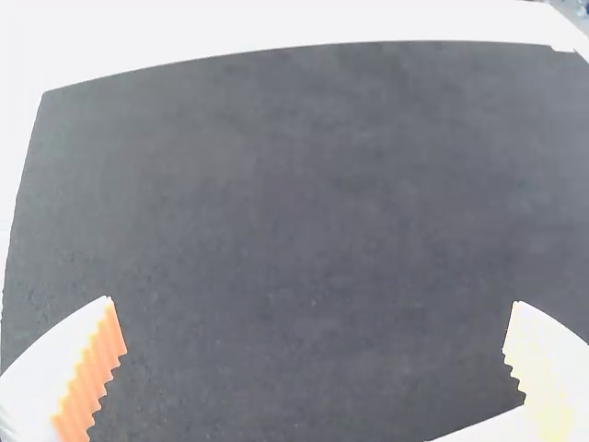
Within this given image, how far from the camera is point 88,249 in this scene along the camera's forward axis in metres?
0.471

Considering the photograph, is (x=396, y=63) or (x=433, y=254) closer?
(x=433, y=254)

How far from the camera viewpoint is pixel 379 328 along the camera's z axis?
1.433 ft

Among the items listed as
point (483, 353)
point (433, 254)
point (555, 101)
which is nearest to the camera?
point (483, 353)

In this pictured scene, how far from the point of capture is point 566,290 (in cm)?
47.4

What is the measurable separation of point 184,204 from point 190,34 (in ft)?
1.344

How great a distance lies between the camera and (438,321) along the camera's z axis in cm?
44.3

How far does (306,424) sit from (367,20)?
712mm

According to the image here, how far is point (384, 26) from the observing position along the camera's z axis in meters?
0.833

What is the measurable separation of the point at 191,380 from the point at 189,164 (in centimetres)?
26.2

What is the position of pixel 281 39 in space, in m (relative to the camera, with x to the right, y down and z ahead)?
(-0.059, -0.311, 0.775)

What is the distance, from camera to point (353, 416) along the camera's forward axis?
0.383 m

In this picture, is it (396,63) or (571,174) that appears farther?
(396,63)

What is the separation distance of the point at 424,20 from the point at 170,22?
0.473 m

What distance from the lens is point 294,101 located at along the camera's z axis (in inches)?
25.54

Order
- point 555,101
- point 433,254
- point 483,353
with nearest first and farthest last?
1. point 483,353
2. point 433,254
3. point 555,101

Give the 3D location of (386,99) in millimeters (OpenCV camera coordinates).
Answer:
(94, -176, 666)

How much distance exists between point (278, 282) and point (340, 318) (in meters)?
0.066

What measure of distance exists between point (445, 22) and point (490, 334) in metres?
0.669

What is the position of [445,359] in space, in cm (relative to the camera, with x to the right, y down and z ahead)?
(11.2, 11.3, 41.9)

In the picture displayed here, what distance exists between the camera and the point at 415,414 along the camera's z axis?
0.386 metres

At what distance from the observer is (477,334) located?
437 mm

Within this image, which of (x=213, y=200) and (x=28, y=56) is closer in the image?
(x=213, y=200)
